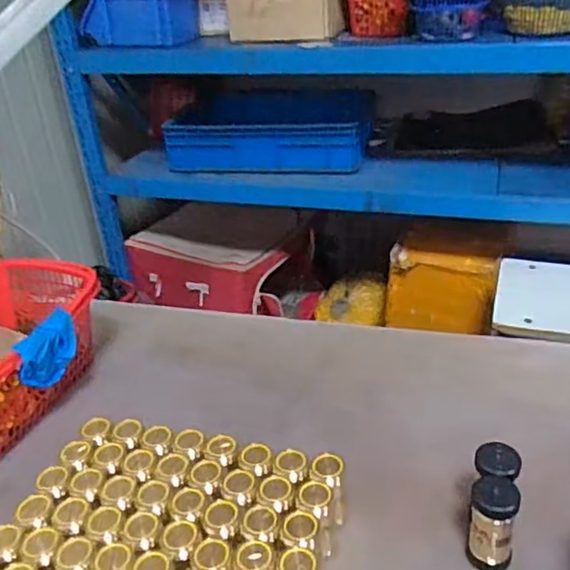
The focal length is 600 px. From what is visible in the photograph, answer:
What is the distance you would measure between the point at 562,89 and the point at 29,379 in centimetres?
137.8

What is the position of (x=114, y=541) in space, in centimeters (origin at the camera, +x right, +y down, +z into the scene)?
(-13.2, 19.9, 46.5)

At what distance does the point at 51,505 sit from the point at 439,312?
1.079 metres

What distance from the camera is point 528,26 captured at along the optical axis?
42.95 inches

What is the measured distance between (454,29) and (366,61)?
185 millimetres

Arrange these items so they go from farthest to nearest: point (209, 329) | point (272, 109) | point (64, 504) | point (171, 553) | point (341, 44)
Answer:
point (272, 109) > point (341, 44) > point (209, 329) > point (64, 504) > point (171, 553)

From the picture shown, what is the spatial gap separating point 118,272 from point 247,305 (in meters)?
0.371

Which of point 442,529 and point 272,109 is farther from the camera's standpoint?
point 272,109

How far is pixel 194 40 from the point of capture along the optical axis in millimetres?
1379

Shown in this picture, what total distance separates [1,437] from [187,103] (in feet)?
3.994

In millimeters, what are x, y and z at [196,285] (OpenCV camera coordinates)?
(-232, 0, 1569)

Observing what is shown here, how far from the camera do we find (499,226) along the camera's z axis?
4.745 feet

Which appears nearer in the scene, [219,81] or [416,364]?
[416,364]

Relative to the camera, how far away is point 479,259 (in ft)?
4.646

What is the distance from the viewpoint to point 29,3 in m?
0.636

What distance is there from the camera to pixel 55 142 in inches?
58.55

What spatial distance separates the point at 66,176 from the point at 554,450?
4.388 ft

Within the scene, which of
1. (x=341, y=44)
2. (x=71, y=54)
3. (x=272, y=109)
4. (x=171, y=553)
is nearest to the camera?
(x=171, y=553)

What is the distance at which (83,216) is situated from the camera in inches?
63.32

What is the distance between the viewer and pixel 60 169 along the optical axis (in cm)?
151.6

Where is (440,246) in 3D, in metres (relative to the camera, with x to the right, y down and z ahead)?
(0.370, -0.093, 1.432)

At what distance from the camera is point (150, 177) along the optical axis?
1504 millimetres
